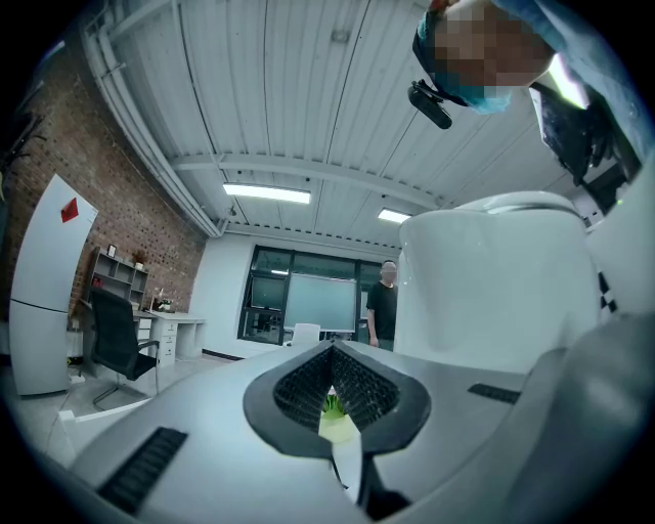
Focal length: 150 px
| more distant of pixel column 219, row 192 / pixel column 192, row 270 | pixel column 192, row 270 |
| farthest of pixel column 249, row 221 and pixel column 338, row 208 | pixel column 249, row 221 |
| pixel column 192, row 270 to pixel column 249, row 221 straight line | 1.61 m |
